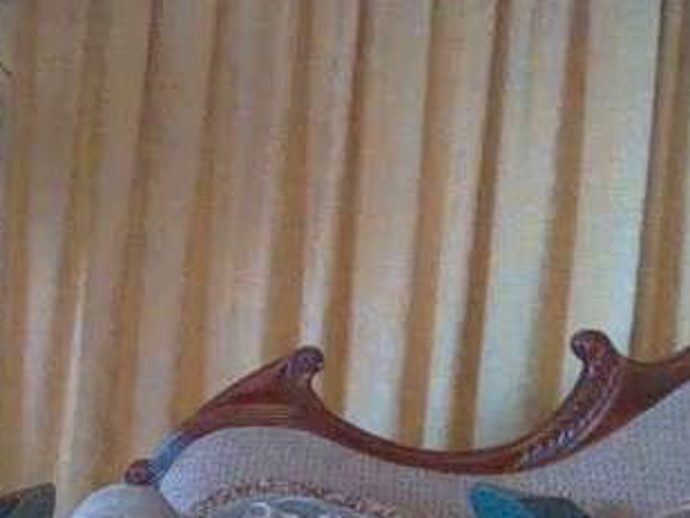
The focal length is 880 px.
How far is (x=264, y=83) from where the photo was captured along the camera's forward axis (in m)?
2.28

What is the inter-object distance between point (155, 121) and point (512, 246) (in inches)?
38.23

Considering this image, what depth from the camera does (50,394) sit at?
226.9 cm

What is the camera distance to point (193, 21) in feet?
7.45

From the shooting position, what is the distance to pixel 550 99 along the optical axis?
2320 mm

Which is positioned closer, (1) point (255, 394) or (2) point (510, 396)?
(1) point (255, 394)

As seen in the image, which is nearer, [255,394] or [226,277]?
[255,394]

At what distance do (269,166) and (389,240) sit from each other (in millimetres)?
362

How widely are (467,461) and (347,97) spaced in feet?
3.25

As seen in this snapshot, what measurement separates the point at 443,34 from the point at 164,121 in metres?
0.74

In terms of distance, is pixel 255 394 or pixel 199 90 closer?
pixel 255 394

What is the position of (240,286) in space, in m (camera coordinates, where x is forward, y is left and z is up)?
(2.269, 0.274, -0.072)

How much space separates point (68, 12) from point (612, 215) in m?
1.48

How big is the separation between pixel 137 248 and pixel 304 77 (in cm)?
62.0

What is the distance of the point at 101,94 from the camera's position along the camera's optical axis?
2254 mm

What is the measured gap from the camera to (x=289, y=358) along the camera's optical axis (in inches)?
69.22

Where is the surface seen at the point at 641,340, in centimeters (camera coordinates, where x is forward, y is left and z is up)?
(233.2, -74.0, -20.8)

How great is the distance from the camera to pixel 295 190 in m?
2.28

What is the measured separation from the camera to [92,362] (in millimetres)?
2264

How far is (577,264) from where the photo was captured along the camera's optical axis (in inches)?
91.61

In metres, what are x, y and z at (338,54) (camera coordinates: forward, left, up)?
(2.288, 0.022, 0.521)
